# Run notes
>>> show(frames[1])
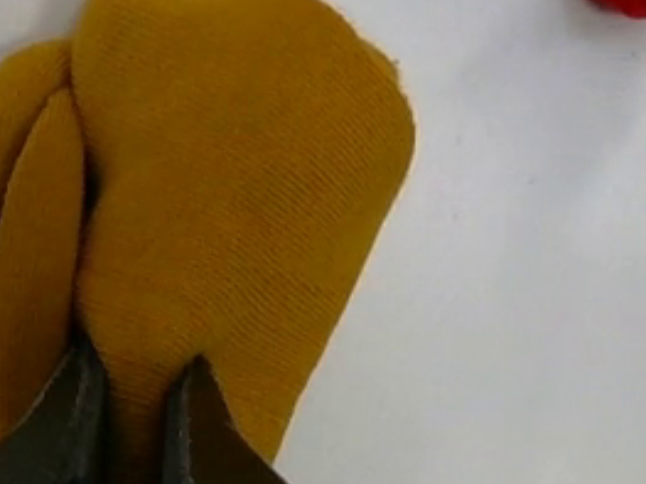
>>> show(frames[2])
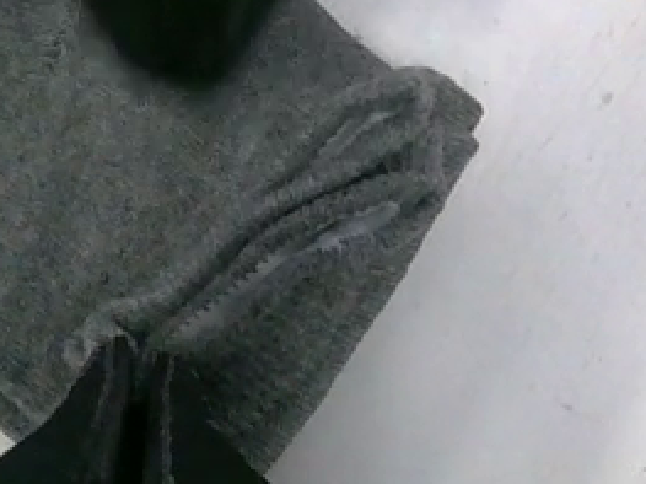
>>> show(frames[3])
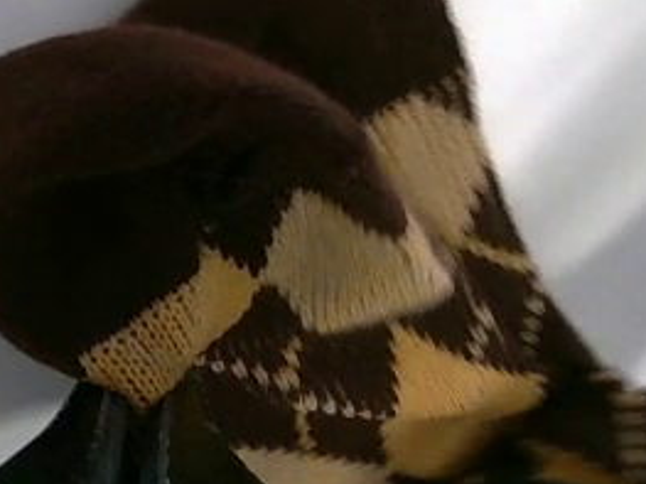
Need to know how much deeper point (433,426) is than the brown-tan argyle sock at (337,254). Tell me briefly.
1.4 inches, approximately.
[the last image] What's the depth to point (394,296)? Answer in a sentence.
That's 5.6 inches.
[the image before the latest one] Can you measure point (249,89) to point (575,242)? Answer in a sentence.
My estimate is 2.5 inches.
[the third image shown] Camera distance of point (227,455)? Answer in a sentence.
That's 4.0 inches.
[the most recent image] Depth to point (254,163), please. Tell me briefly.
4.9 inches.
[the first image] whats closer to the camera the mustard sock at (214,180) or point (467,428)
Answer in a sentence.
The mustard sock at (214,180) is in front.
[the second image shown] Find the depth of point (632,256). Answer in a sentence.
It's about 7.0 inches away.
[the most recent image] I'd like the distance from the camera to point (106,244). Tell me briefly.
About 4.7 inches from the camera.
